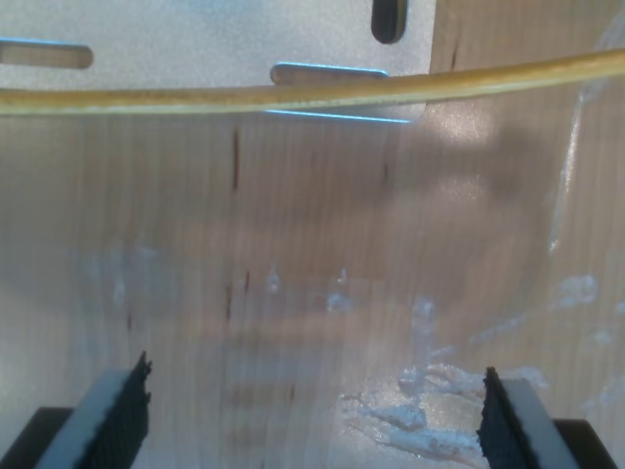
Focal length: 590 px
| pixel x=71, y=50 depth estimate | 15 centimetres |
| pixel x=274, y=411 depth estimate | 17 centimetres |
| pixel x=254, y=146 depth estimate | 16 centimetres |
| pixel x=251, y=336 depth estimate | 17 centimetres |
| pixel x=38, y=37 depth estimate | 15 centimetres |
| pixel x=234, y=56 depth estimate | 15 centimetres |
